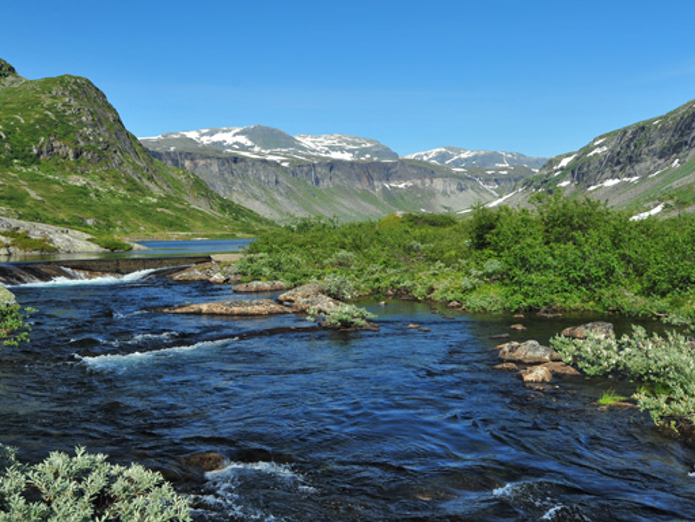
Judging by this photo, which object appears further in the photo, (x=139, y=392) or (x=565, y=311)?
(x=565, y=311)

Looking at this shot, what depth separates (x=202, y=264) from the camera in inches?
2725

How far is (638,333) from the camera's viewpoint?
2122 cm

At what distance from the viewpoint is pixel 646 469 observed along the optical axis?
13.5m

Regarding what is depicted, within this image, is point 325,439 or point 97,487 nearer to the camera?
point 97,487

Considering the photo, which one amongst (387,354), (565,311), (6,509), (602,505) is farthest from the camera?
(565,311)

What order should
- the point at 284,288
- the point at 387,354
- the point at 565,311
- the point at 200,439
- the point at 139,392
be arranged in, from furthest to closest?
1. the point at 284,288
2. the point at 565,311
3. the point at 387,354
4. the point at 139,392
5. the point at 200,439

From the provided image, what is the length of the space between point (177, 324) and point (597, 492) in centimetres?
2716

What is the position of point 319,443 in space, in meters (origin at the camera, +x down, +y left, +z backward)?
(5.11, 0.81, -15.20)

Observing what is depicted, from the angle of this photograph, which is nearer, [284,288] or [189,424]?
[189,424]

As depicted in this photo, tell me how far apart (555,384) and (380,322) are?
15.6 metres

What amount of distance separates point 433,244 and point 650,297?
25.5m

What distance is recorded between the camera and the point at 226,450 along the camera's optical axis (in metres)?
14.4

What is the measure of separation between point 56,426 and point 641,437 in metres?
16.8

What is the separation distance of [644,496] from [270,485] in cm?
820

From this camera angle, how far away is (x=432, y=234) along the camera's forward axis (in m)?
64.9

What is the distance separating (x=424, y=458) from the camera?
46.8 ft

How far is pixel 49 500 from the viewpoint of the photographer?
7814mm

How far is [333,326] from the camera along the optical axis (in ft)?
108

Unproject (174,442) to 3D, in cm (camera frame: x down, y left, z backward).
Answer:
(500, 481, -1479)

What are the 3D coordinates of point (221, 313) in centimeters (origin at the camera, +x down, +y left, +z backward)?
(369, 897, -3764)

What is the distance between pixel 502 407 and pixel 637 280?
2384 centimetres

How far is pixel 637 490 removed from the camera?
12438 mm
